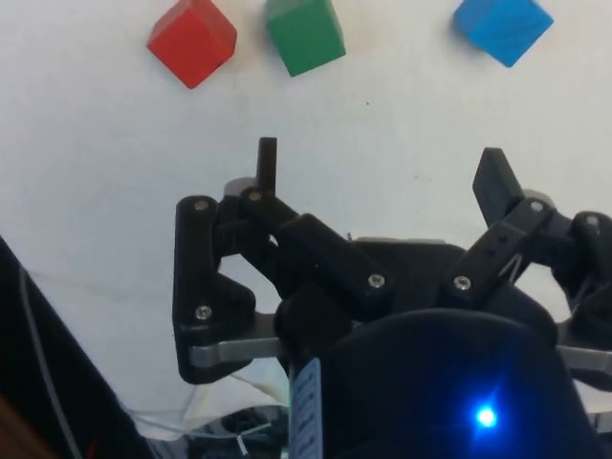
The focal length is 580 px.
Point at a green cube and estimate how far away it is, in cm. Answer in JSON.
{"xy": [304, 32], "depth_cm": 45.4}
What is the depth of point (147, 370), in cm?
81.5
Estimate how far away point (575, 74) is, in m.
0.535
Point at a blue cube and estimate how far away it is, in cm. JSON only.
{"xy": [502, 27], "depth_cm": 45.2}
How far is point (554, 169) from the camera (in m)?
0.603
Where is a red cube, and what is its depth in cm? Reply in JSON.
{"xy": [192, 40], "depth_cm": 45.6}
